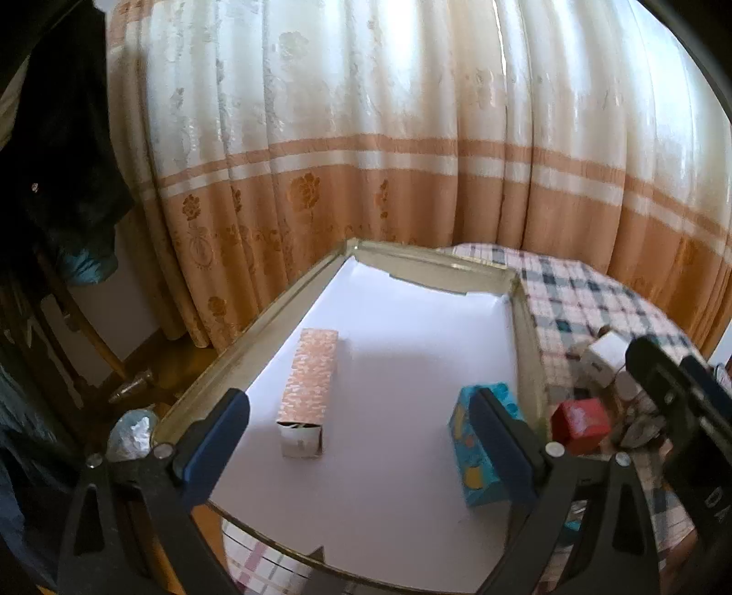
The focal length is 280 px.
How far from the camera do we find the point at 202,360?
3.388 ft

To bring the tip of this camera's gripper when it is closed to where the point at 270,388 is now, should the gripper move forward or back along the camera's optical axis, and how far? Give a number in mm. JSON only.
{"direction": "forward", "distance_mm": 63}

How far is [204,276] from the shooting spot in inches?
31.50

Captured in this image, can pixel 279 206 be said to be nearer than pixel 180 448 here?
No

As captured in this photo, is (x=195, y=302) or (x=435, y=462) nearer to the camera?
(x=435, y=462)

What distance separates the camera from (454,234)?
0.500m

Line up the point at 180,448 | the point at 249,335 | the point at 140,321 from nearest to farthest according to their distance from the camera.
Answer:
the point at 180,448 < the point at 249,335 < the point at 140,321

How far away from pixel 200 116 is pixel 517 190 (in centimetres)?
77.6

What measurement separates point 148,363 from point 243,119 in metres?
1.113

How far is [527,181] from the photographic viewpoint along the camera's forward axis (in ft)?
1.224

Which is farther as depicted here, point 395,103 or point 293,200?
point 293,200

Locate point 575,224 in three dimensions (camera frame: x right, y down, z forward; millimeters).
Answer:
(385, -158, 367)

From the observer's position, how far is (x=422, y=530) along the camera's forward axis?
115 mm

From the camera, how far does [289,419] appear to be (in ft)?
0.419

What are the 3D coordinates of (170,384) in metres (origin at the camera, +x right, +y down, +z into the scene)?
(-0.765, 0.292, 0.934)

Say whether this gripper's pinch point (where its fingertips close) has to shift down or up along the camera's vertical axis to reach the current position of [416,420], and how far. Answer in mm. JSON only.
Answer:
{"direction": "down", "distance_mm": 37}

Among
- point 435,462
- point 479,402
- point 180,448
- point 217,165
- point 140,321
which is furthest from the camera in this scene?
point 140,321

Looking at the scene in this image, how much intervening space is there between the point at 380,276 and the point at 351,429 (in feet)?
0.620

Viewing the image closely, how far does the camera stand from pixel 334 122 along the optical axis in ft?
1.635

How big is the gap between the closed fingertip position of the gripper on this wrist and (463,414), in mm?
67

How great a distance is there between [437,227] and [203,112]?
2.214ft

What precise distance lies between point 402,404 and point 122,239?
119.1 cm

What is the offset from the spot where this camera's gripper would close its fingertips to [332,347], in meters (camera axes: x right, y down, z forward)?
(-0.016, -0.014, 0.044)

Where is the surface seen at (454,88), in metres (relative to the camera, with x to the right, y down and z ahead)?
(0.162, -0.375, 0.333)

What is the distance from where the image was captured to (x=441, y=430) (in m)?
0.168

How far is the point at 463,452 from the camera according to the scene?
140 mm

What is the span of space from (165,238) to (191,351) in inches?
21.07
